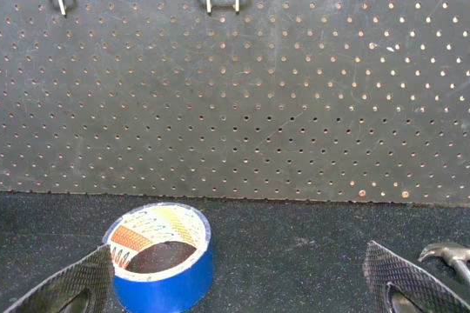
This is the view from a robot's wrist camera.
How far is the pegboard at [320, 100] in front of your fingers, counting only the gripper's forward direction?
approximately 8.8 in
Should you shift left or right to be lined up with the tape roll at [164, 290]?
left
Along the gripper's pointing direction, would the tape roll at [164, 290] lie beyond a 6 in advance? Reply YES or NO.
NO
Looking at the gripper, is the hammer at [455, 253] off to its left or its right?
right
State the lateral offset of the pegboard at [320, 100] with respect to the gripper tips.
3.3 in to the right
Up or down, going by the wrist camera, to point the end effector at the tape roll at [164, 290]?
down
If we only count the gripper's forward direction, how far is the hammer at [455, 253] from the fingertips?
approximately 4.7 in
